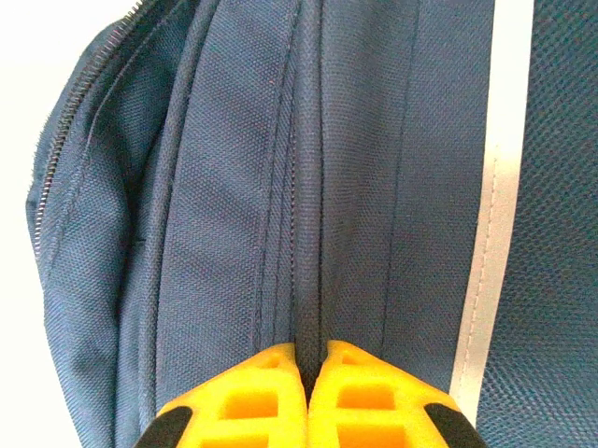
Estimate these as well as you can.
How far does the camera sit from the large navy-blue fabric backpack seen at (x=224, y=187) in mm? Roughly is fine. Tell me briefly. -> The large navy-blue fabric backpack seen at (x=224, y=187) sits 116 mm from the camera.
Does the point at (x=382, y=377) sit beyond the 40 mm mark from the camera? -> Yes
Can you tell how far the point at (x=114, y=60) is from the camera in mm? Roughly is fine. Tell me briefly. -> The point at (x=114, y=60) lies at roughly 119 mm from the camera.
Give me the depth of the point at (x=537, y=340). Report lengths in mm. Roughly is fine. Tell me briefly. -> The depth of the point at (x=537, y=340) is 109 mm.
